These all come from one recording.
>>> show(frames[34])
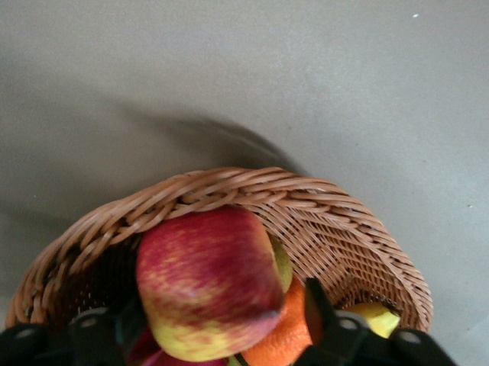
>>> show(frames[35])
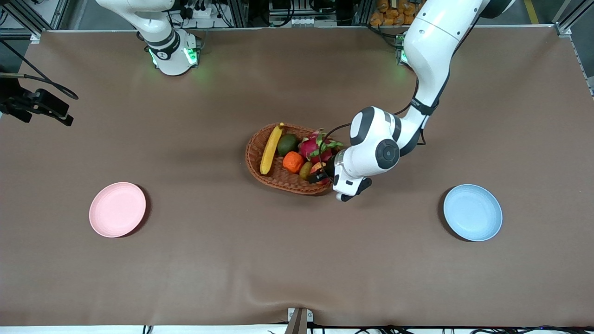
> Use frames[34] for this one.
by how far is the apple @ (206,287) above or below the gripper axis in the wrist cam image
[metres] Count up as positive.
0.025
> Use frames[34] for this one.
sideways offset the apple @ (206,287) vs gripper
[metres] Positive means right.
-0.006
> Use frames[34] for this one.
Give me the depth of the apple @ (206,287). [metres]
0.120
